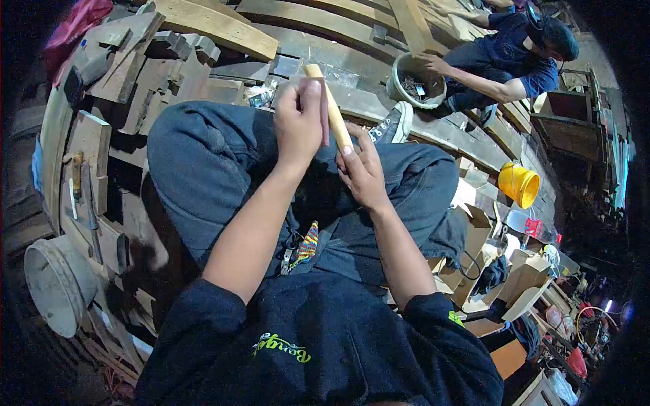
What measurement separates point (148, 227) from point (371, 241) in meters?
0.682

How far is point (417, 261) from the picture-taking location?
0.337 meters

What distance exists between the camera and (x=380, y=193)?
311 millimetres

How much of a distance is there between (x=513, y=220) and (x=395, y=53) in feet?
3.246

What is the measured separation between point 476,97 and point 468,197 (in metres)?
0.709

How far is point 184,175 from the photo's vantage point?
247mm

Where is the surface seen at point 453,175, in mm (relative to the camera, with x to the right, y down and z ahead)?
(250, -62, 338)

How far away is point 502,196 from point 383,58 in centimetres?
113.9

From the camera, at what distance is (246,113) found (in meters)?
0.305

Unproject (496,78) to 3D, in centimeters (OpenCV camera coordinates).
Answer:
(89.7, -66.4, 62.1)

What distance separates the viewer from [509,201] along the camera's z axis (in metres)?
1.047

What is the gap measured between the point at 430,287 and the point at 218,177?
41.2cm

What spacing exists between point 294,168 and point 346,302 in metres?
0.221

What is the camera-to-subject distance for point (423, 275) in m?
0.337

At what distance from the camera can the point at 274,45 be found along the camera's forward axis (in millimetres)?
706

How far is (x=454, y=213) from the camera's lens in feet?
1.645

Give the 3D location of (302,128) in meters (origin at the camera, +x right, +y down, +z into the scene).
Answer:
(-0.025, -0.101, 0.253)

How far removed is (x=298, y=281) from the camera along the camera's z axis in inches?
13.72
